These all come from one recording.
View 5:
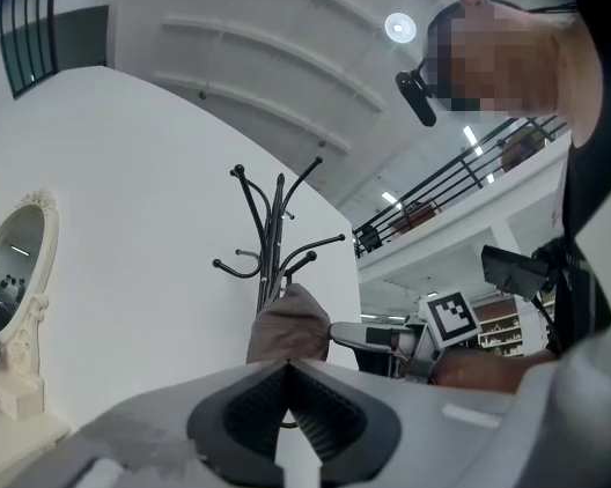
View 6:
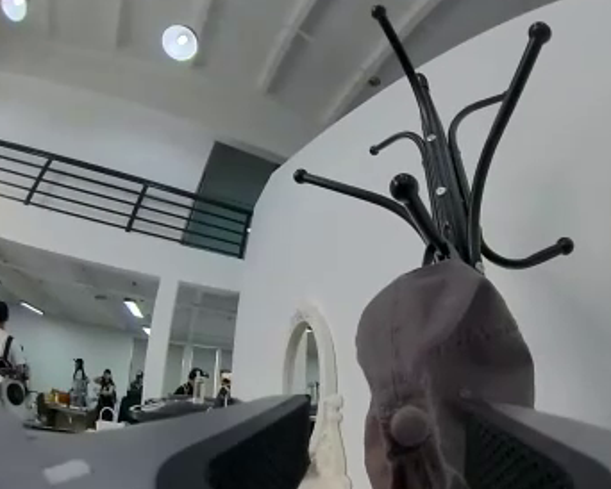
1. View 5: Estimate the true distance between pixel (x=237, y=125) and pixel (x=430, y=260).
5.31 m
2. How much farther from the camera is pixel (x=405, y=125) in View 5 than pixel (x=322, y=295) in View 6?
2.17 m
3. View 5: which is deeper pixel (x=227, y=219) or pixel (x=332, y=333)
Pixel (x=227, y=219)
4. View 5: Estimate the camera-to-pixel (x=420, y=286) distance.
3.86 m
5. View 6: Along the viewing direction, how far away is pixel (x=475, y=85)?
0.68 m
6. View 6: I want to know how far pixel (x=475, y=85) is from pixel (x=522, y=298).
0.70 m
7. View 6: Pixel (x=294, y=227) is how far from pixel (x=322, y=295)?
0.85 m
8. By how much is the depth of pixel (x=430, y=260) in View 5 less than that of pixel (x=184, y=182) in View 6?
1.58 m
